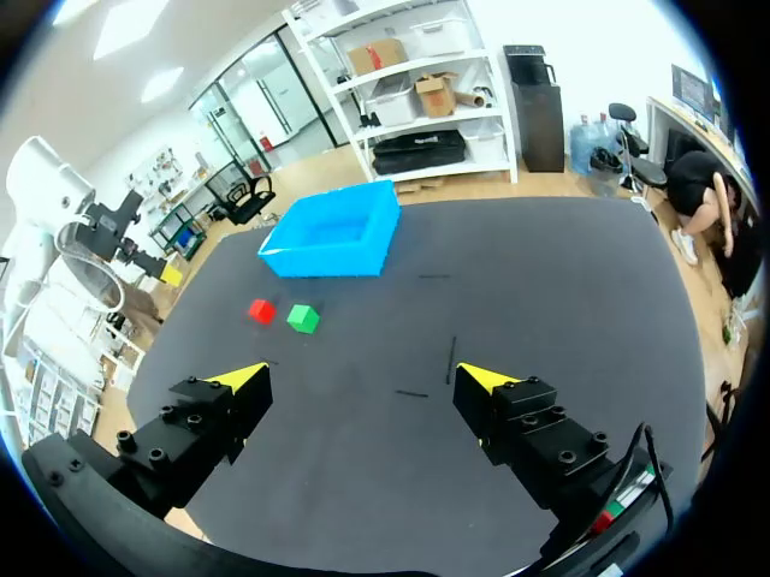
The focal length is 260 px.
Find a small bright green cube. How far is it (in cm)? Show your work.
Location: (303, 317)
Opposite edges: (290, 312), (317, 325)
Span in the image = √((317 − 290)² + (325 − 312)²) = 30 px
Real span ≈ 4.4 cm
Distance = focal length × real span ÷ span in the image = 260 × 4.4 ÷ 30 = 38.1 cm
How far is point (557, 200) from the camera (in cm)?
34.2
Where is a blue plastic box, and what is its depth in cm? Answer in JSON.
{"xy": [335, 233], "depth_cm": 50.4}
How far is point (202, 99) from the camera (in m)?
2.643
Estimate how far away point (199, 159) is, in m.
3.117
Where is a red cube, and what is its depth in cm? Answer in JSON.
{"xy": [262, 311], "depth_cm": 40.2}
